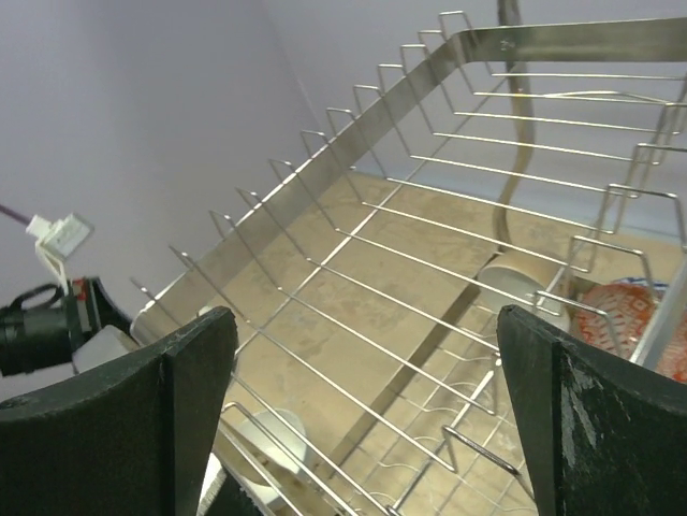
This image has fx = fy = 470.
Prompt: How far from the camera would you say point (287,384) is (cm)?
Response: 69.1

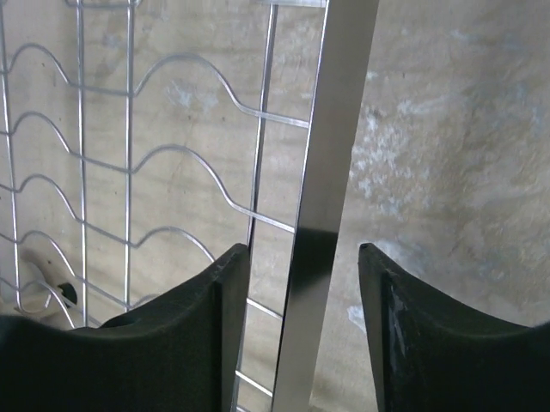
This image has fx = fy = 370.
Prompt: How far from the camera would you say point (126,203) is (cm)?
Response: 27.9

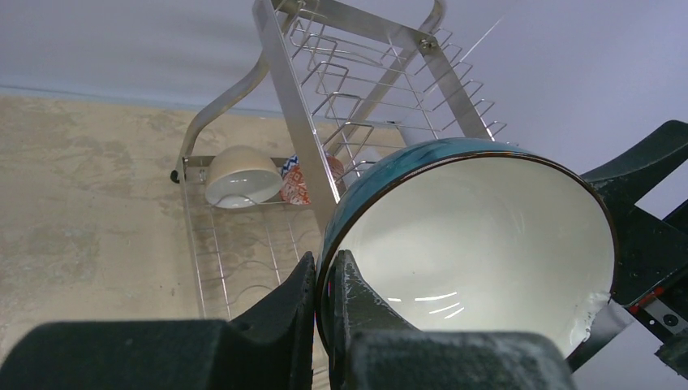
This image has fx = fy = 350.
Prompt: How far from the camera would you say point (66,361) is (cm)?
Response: 3.2

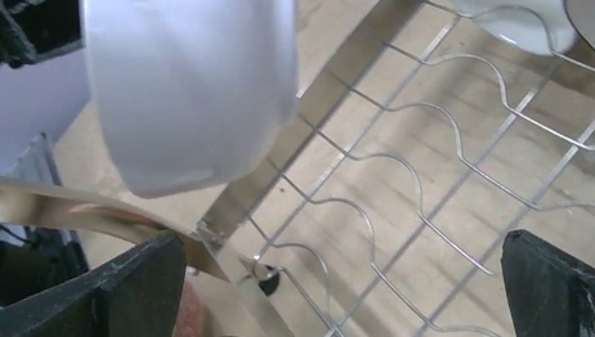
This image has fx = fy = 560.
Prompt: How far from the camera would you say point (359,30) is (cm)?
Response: 37.3

